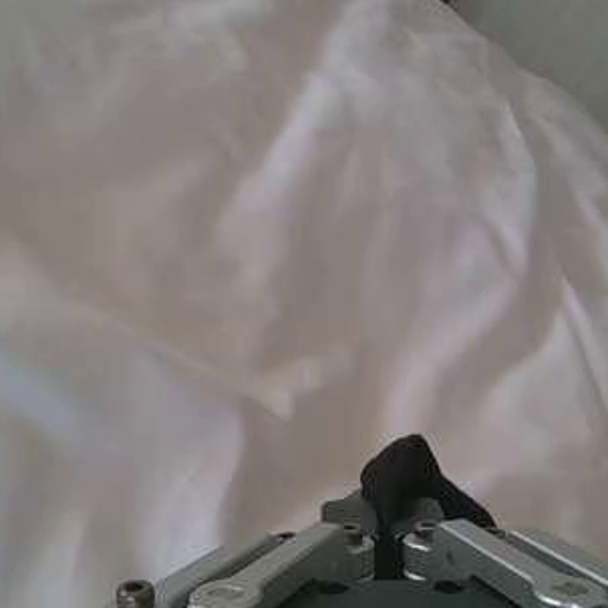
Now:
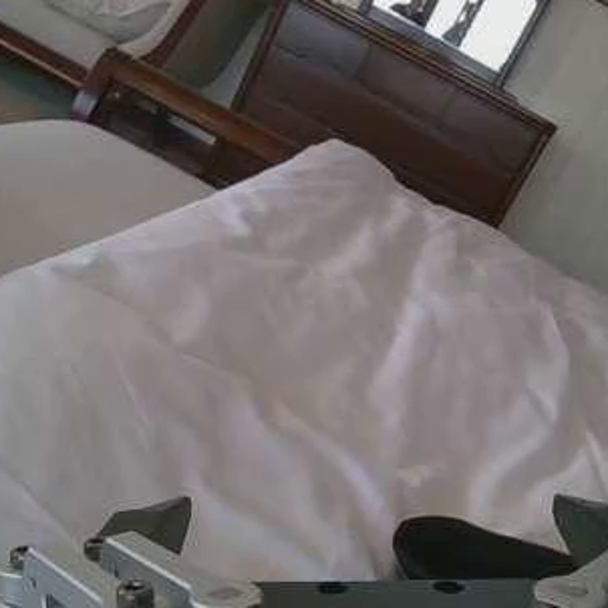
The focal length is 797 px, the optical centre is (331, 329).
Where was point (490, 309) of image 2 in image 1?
[432, 96]
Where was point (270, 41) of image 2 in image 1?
out of view
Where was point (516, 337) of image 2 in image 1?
[467, 138]
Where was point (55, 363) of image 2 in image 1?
out of view
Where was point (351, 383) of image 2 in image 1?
[189, 203]
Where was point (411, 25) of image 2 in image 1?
out of view
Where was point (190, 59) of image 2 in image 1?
out of view
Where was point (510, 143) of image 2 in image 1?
out of view
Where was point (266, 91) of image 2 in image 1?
out of view
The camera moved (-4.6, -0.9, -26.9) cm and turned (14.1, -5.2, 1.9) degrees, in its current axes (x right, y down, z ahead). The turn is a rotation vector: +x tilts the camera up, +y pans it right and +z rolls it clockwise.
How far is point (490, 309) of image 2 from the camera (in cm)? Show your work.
In image 1: (432, 96)
Lens distortion: small
With the camera's turn undone = (432, 96) rotated by (-14.1, 5.2, -1.9) degrees = (497, 292)
Disparity in y = 292 − 309 = -17 px
Pixels from centre = 292 − 329 = -37 px
Depth = (focal length × move down − pixels from centre × move ahead) ÷ disparity = (797 × (-0.9) − (-37) × (-26.9)) ÷ (-17) = (-717.3 − 995.3) ÷ (-17) = -1712.6 ÷ (-17) = 100.7 cm
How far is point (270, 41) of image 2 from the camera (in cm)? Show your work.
In image 1: out of view, so can't triangulate
Depth by eye ≈ 293.7 cm
